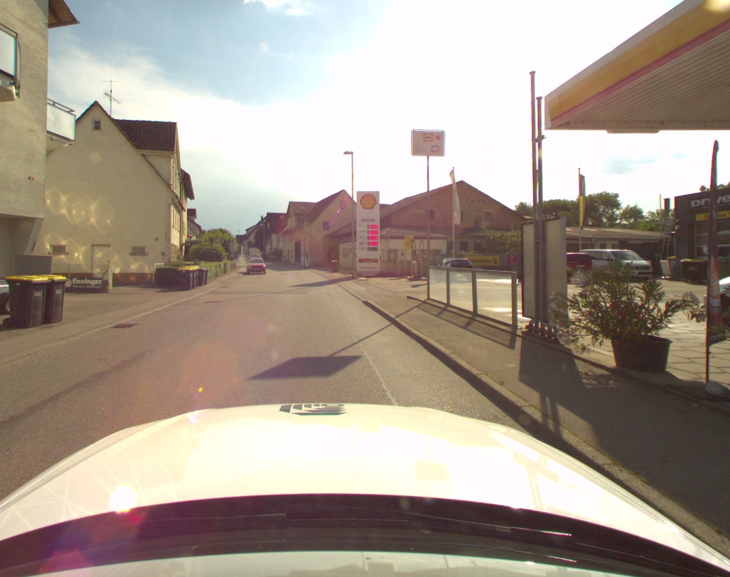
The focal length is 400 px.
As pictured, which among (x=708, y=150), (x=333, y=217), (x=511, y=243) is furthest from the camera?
(x=333, y=217)

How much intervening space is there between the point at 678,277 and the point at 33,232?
34.0 metres

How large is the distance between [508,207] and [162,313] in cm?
4767

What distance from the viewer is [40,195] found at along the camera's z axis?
1077 centimetres

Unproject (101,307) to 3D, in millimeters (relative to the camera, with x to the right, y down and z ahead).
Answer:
(-8092, 623, 11200)

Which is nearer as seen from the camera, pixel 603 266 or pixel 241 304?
pixel 603 266

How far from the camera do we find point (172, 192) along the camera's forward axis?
21.7 metres

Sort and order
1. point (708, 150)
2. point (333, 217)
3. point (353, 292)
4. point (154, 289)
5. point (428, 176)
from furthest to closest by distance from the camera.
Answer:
point (333, 217), point (154, 289), point (353, 292), point (428, 176), point (708, 150)

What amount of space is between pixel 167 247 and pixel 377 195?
1507 centimetres

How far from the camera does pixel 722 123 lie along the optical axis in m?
11.3

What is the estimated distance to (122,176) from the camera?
815 inches

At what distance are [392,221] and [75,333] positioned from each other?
40.1 meters

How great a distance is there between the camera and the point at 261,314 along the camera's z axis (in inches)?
414

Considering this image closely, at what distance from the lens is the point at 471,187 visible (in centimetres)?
4921

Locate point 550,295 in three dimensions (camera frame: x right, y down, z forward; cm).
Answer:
(277, 7, 663)

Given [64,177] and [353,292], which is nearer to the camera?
[353,292]

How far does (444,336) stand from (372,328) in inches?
72.5

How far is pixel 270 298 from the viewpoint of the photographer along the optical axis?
15278 millimetres

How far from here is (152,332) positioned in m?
7.89

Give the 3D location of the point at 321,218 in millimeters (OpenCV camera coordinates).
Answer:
(-6535, -9865, 55734)

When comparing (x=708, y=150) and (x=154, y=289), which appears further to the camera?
(x=154, y=289)

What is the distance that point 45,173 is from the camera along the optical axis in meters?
10.9

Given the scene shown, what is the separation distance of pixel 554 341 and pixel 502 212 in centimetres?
4786
